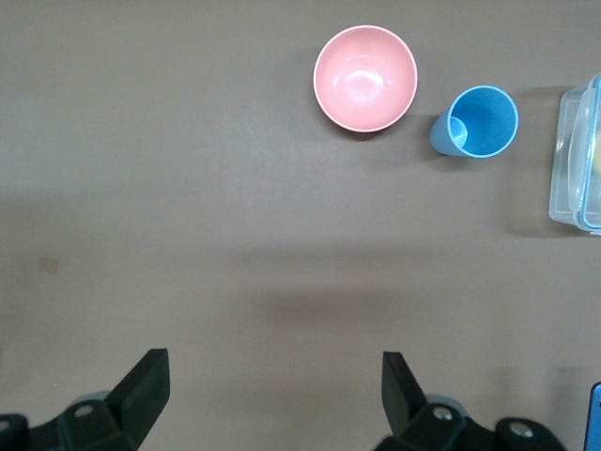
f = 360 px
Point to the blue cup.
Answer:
(476,122)
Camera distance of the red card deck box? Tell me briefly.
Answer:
The camera can't see the red card deck box from here.
